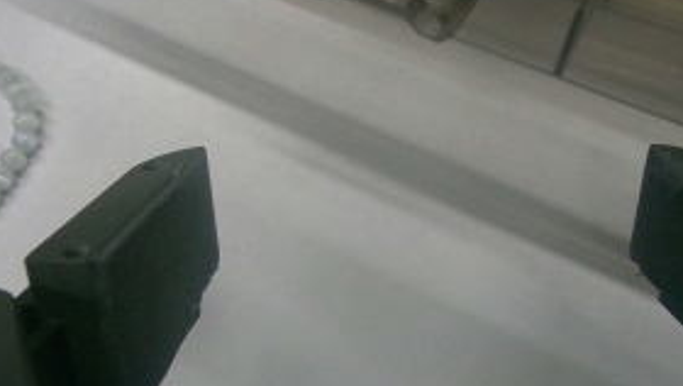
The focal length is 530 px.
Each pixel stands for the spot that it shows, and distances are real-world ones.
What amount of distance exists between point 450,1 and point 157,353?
7.2 centimetres

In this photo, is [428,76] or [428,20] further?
[428,76]

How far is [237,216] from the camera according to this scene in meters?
0.13

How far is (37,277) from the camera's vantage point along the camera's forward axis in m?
0.07

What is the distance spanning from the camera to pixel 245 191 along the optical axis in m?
0.13

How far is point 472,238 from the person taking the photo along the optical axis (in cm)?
12.3

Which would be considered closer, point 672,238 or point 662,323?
point 672,238

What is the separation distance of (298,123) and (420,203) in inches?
1.57

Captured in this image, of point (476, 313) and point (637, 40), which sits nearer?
point (637, 40)

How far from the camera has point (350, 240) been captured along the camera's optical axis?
12.6cm

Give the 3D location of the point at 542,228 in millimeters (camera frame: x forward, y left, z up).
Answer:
(122, -48, -8)

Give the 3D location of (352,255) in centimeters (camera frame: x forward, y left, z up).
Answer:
(12.4, -0.3, -1.4)

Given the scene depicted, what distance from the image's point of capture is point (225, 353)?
4.57 inches

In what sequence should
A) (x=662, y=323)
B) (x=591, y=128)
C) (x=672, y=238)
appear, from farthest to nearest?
(x=591, y=128), (x=662, y=323), (x=672, y=238)

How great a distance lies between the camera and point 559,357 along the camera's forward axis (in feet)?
0.36

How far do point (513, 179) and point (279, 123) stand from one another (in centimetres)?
6.3

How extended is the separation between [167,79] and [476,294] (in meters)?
0.10

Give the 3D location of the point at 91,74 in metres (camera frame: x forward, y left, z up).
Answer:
(0.157, 0.071, 0.034)

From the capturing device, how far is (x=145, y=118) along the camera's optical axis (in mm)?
148

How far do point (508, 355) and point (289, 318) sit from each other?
48 millimetres

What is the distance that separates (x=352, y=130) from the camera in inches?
5.52

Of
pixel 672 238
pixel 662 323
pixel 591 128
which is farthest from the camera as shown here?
pixel 591 128

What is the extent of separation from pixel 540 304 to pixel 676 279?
3.6cm
